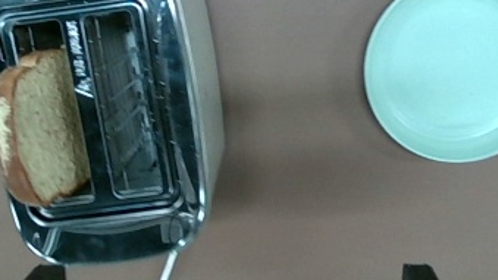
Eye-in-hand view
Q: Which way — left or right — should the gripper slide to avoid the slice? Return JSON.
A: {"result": "right"}
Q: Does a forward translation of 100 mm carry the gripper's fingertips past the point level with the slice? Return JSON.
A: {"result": false}
